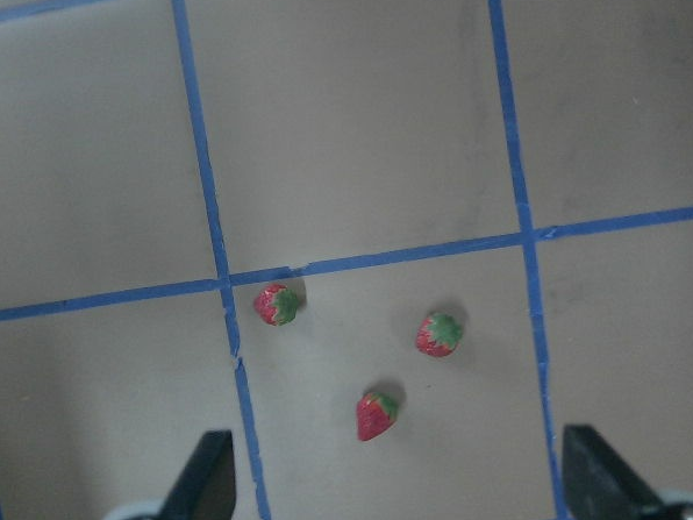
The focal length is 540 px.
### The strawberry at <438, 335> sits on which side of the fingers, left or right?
Right

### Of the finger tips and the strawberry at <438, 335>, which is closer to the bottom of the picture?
The finger tips

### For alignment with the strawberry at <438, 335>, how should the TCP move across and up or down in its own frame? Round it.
Right 0.05 metres, down 0.03 metres

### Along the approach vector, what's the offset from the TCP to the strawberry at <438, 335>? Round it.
0.24 metres

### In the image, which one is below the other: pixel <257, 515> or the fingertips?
Pixel <257, 515>

